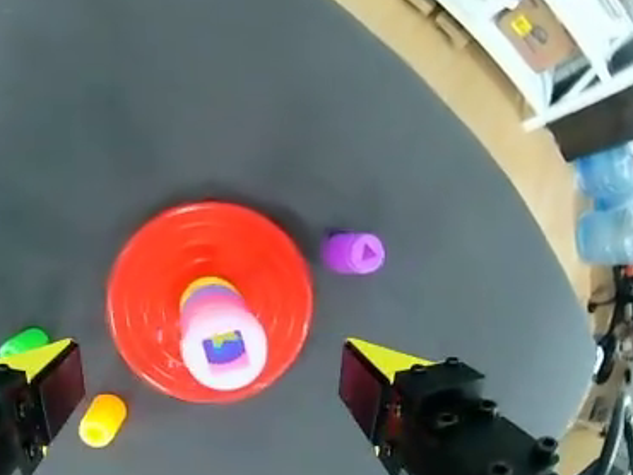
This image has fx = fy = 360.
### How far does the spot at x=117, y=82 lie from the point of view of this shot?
10.8 in

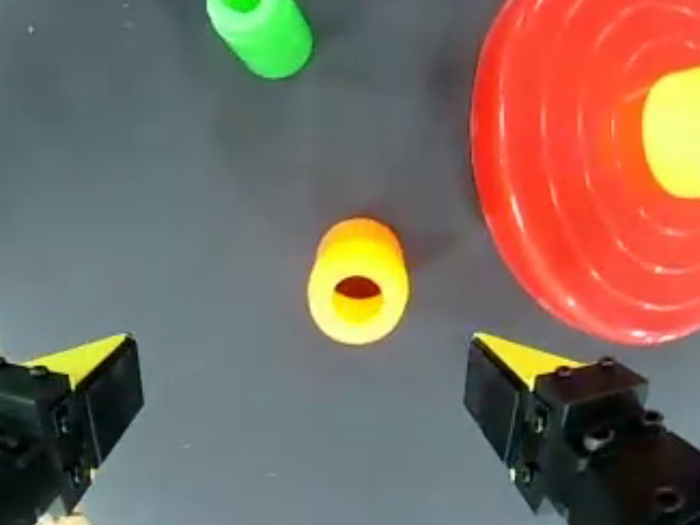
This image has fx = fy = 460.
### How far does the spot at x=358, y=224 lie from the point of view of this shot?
6.3 in

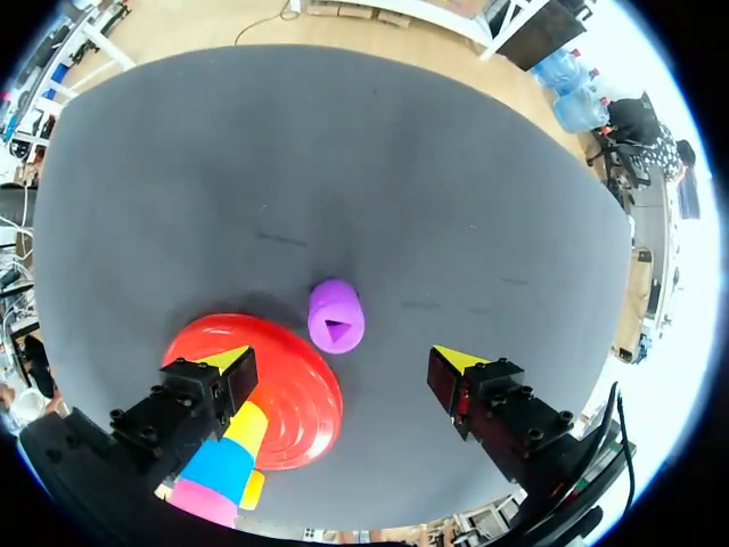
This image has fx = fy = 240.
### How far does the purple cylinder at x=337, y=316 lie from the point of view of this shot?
4.9 in

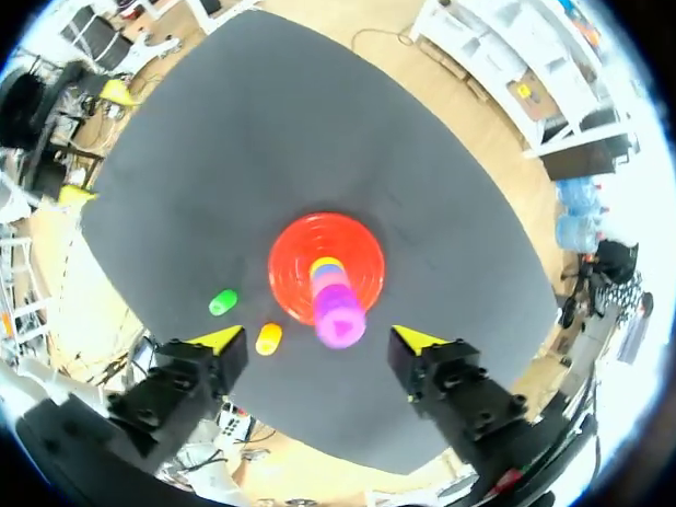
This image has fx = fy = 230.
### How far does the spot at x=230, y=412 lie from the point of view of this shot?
18.3 in

